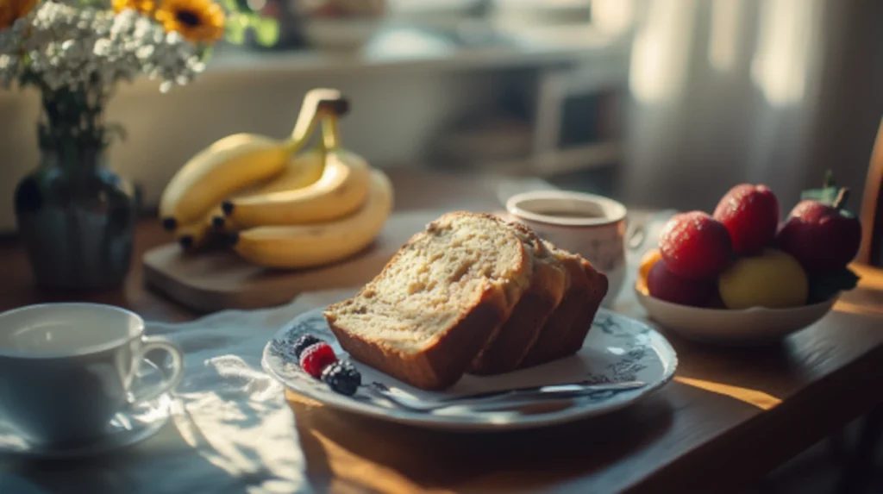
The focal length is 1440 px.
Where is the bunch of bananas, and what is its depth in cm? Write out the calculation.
Position in the image: (280, 195)
Edge pixels: (159, 209), (390, 183)
Span in the image = sqrt((390 - 159)**2 + (209 - 183)**2) = 232 px
Physical span ~ 18.0 cm
Distance = focal length * physical span / span in the image = 1440 * 18.0 / 232 = 111.7 cm
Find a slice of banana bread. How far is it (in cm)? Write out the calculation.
Position in the image: (435, 301)
Edge pixels: (356, 359), (516, 237)
Span in the image = sqrt((516 - 356)**2 + (359 - 237)**2) = 201 px
Physical span ~ 11.9 cm
Distance = focal length * physical span / span in the image = 1440 * 11.9 / 201 = 85.3 cm
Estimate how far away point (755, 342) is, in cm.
93.0
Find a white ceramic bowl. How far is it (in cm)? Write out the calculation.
Position in the image: (732, 321)
Edge pixels: (648, 314), (828, 312)
Span in the image = sqrt((828 - 648)**2 + (314 - 312)**2) = 180 px
Physical span ~ 11.5 cm
Distance = focal length * physical span / span in the image = 1440 * 11.5 / 180 = 92.0 cm
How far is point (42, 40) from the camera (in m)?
0.92
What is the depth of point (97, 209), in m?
1.01
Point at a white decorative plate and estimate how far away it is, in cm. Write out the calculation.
Position in the image: (594, 362)
Edge pixels: (269, 372), (672, 372)
Span in the image = 672 - 269 = 403 px
Physical span ~ 23.6 cm
Distance = focal length * physical span / span in the image = 1440 * 23.6 / 403 = 84.3 cm
